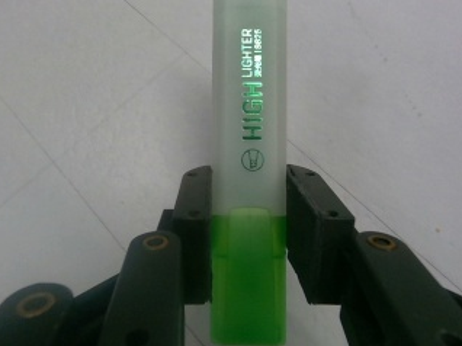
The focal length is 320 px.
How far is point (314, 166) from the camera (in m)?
0.155
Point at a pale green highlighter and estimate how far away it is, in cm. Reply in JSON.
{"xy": [249, 53], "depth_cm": 8.6}
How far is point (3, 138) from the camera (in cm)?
16.9
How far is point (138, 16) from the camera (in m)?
0.187
